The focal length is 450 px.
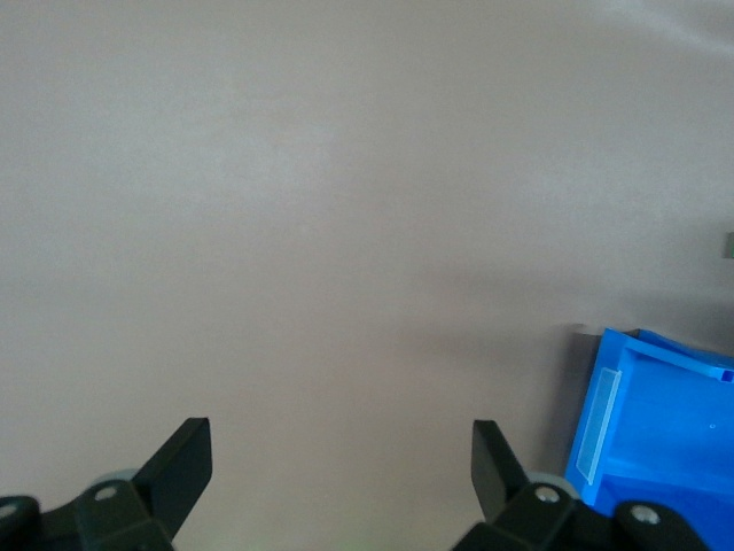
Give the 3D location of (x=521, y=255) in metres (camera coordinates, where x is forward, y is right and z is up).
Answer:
(0.570, 0.194, 0.032)

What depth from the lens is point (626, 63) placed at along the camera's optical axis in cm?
54.1

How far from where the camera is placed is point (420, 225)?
56.8 cm

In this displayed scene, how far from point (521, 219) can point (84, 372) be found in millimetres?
619

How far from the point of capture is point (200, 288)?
58.3 centimetres

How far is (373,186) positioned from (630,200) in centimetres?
32.6

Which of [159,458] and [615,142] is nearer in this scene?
[159,458]

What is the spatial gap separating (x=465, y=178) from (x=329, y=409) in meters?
0.353

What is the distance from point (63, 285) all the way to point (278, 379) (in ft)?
1.015

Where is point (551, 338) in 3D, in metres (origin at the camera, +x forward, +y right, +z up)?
(0.582, 0.237, -0.076)

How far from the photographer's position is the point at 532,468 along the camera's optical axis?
61.0cm

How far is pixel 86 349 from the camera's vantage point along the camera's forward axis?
597 mm

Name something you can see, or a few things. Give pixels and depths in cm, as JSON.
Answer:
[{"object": "blue bin", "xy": [654, 426], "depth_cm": 58.6}]

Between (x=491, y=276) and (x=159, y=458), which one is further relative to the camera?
(x=491, y=276)

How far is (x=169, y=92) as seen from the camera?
0.545 m

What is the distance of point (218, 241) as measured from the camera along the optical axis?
1.879ft

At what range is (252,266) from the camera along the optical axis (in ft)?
1.895
